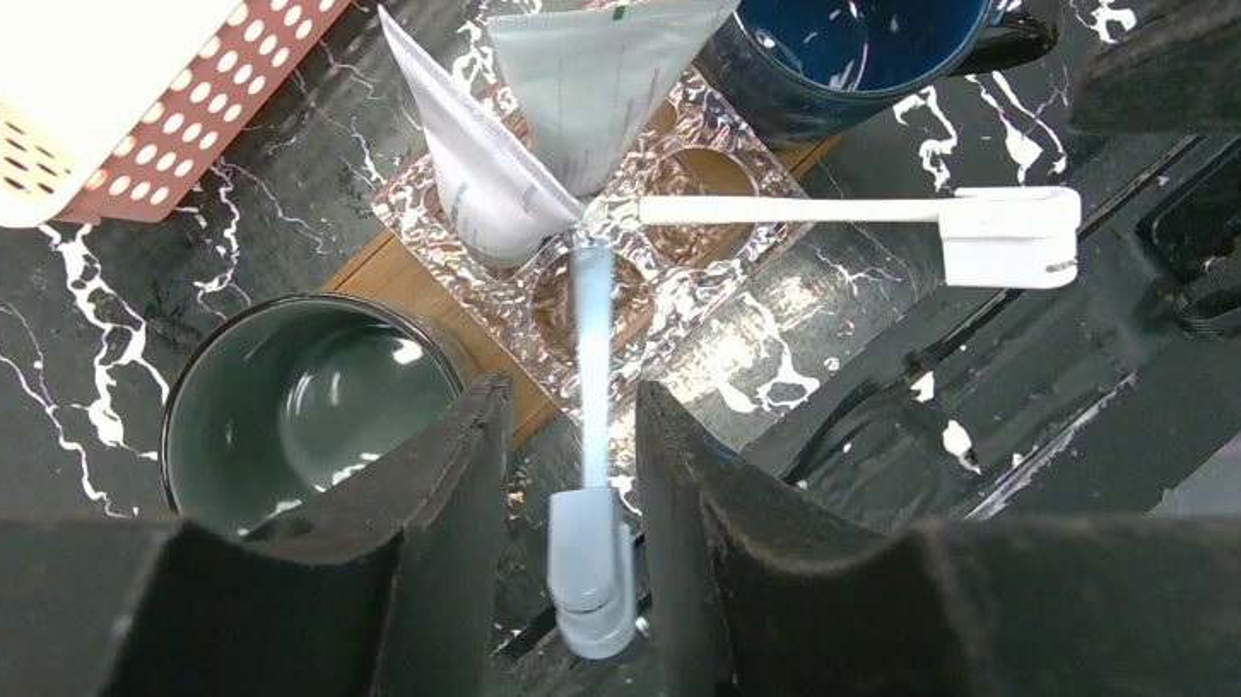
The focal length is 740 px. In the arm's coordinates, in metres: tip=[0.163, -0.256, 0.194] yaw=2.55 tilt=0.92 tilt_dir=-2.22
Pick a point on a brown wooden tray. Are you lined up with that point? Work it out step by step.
Brown wooden tray: at (385, 275)
Where the gripper would land if lowered vertically: (556, 377)
Gap right in the image ~ -0.065 m
Gap up in the image ~ 0.036 m
Image right, in the arm's axes = (cos(yaw), sin(yaw)) = (cos(2.55), sin(2.55)) = (-0.830, 0.558)
Image up, in the arm's axes = (-sin(yaw), cos(yaw)) = (-0.558, -0.830)
Move = gap right * image right + gap up * image up = -0.065 * (-0.830, 0.558) + 0.036 * (-0.558, -0.830) = (0.034, -0.066) m
Goal = tip + move = (0.163, -0.256) + (0.034, -0.066) = (0.197, -0.322) m
Distance to move = sqrt(0.034**2 + (-0.066)**2) = 0.074 m
Lined up (within 0.02 m)? 0.074 >= 0.02, so no
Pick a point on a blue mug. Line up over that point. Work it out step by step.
Blue mug: at (879, 11)
Where the gripper would land if lowered vertically: (556, 377)
Gap right in the image ~ 0.127 m
Gap up in the image ~ 0.138 m
Image right, in the arm's axes = (cos(yaw), sin(yaw)) = (cos(2.55), sin(2.55)) = (-0.830, 0.558)
Image up, in the arm's axes = (-sin(yaw), cos(yaw)) = (-0.558, -0.830)
Move = gap right * image right + gap up * image up = 0.127 * (-0.830, 0.558) + 0.138 * (-0.558, -0.830) = (-0.182, -0.044) m
Goal = tip + move = (0.163, -0.256) + (-0.182, -0.044) = (-0.019, -0.300) m
Distance to move = sqrt((-0.182)**2 + (-0.044)**2) = 0.187 m
Lined up already (within 0.02 m)? 0.187 >= 0.02, so no
